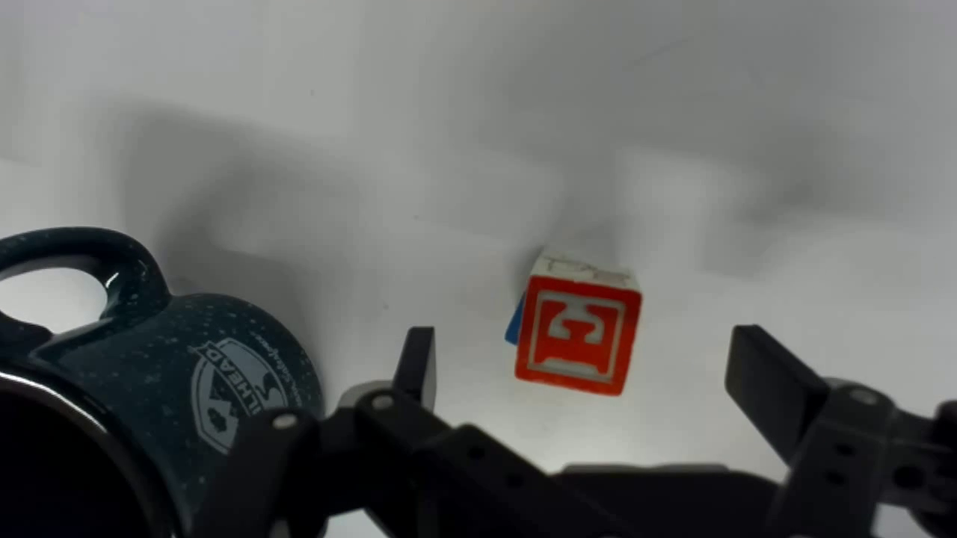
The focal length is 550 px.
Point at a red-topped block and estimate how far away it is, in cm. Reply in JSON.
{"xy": [583, 297], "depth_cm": 14.3}
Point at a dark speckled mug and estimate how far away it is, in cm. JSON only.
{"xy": [131, 391], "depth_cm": 15.2}
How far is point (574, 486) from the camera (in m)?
0.090
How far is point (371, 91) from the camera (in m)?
0.203
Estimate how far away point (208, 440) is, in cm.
16.3
